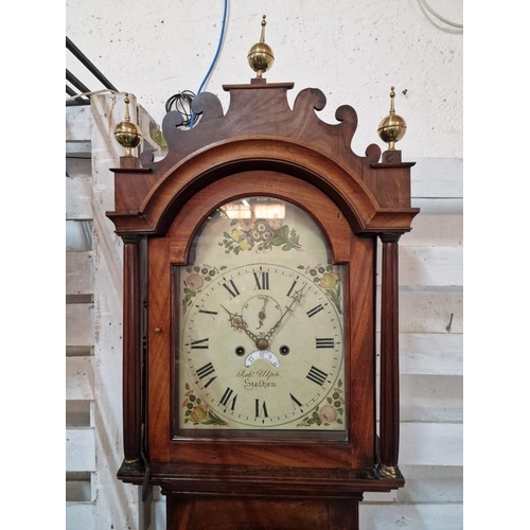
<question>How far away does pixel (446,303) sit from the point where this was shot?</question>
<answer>approx. 111.9 centimeters</answer>
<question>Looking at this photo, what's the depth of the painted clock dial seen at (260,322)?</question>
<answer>approx. 80.6 centimeters</answer>
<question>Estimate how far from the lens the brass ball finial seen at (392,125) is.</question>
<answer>approx. 73.3 centimeters</answer>
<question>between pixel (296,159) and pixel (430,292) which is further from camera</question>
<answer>pixel (430,292)</answer>
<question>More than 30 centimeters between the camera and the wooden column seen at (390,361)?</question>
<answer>yes</answer>
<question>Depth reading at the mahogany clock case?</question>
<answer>approx. 79.3 centimeters</answer>
